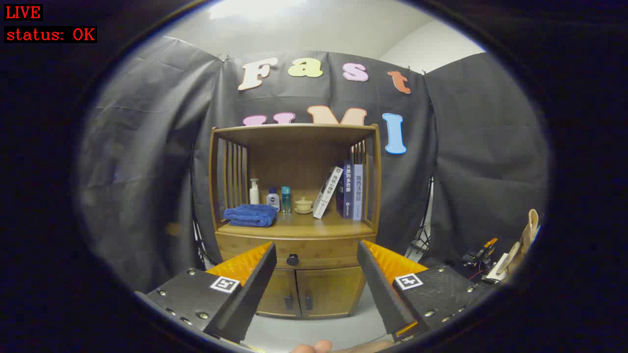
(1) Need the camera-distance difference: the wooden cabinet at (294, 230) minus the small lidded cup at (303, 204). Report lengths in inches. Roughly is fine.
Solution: -8 in
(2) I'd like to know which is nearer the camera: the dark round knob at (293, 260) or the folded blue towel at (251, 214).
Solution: the dark round knob
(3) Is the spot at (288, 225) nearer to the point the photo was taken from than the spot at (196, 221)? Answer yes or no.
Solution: yes
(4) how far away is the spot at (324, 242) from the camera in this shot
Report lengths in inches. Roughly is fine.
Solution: 18 in
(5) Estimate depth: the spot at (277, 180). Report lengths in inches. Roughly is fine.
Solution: 32 in
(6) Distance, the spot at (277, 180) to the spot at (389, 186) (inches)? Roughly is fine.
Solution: 26 in
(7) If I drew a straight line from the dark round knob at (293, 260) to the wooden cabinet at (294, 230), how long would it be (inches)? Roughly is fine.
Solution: 5 in
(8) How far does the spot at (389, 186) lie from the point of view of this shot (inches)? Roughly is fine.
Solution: 36 in
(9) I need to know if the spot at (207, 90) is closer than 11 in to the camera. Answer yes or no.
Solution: no
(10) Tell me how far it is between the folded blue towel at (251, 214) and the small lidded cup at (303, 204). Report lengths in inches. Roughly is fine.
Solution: 10 in
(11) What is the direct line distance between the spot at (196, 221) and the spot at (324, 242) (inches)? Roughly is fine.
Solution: 33 in
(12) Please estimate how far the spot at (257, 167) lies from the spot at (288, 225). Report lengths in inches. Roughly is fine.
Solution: 16 in
